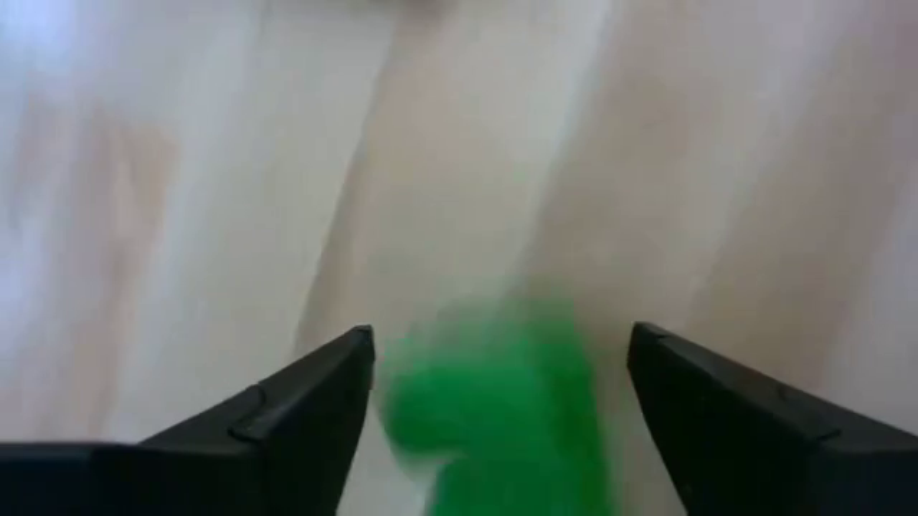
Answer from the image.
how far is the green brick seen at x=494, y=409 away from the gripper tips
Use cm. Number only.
1.5
